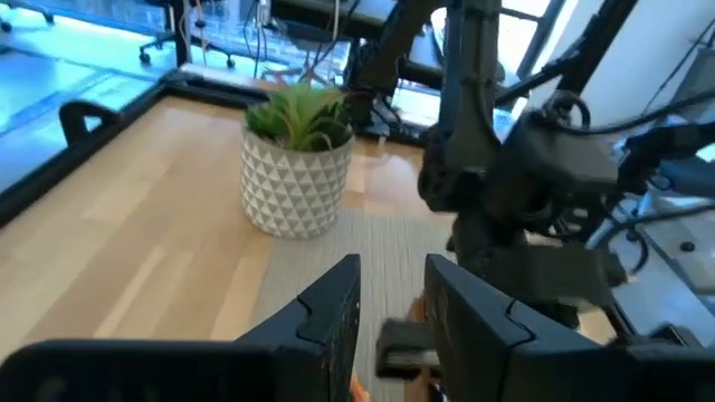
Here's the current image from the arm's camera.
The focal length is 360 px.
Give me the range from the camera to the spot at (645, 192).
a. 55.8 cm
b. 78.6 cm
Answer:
b.
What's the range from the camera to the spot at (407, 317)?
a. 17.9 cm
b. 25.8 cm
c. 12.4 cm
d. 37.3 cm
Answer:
d.
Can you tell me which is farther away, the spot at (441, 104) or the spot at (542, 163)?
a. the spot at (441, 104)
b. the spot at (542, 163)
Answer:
a.
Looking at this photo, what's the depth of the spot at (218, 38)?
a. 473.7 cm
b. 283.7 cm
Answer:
b.
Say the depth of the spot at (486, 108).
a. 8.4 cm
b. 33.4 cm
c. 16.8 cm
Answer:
b.
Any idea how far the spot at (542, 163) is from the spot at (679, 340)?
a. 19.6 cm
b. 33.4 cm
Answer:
b.
